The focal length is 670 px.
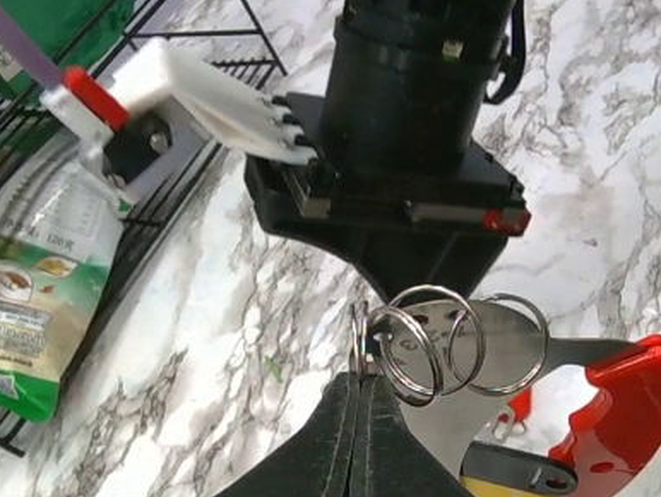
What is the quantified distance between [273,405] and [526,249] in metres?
0.20

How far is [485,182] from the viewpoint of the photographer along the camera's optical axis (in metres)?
0.24

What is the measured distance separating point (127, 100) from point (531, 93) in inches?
15.85

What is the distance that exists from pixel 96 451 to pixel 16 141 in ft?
0.78

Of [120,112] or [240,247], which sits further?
[240,247]

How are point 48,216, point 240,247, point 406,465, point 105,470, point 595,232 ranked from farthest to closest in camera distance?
point 240,247 > point 48,216 > point 105,470 > point 595,232 > point 406,465

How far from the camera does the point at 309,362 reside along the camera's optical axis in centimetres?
45.8

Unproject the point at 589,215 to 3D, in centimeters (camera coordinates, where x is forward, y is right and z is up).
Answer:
(44.1, 17.5, 2.3)

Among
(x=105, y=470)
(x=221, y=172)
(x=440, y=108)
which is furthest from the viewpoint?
(x=221, y=172)

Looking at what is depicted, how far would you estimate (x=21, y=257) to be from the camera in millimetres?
507

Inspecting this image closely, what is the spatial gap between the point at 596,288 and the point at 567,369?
0.194ft

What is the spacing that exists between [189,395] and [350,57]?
321mm

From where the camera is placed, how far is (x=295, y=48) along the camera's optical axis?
0.72m

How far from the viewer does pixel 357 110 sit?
0.23 m

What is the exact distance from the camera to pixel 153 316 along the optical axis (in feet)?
1.80

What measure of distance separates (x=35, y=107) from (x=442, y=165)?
39.1cm

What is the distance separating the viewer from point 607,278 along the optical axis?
0.41 meters

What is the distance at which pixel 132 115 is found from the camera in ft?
0.71

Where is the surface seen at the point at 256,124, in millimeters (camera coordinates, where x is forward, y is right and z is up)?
(225, -24, 40)

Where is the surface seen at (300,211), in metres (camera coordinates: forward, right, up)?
(0.223, -0.009, 0.012)

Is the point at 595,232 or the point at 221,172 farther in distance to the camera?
the point at 221,172

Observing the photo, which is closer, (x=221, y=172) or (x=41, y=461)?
(x=41, y=461)

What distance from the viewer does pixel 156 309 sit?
0.55 metres
